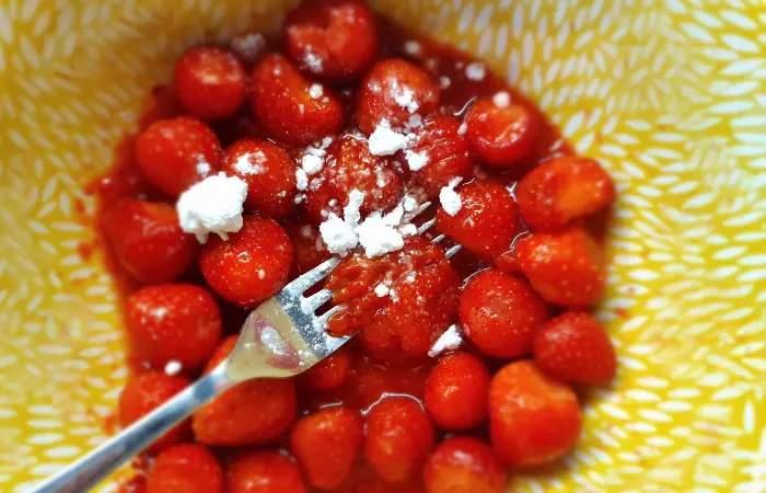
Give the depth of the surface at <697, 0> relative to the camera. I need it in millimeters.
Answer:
Close to 330 mm.
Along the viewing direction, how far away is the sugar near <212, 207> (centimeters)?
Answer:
Looks like 32.4 cm.
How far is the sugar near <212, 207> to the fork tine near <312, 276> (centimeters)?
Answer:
3.9 cm
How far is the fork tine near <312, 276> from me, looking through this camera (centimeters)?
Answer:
Estimated at 33.8 cm.
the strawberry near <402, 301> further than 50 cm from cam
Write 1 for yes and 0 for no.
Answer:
0
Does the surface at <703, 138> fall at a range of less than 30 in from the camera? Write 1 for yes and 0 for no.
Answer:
1
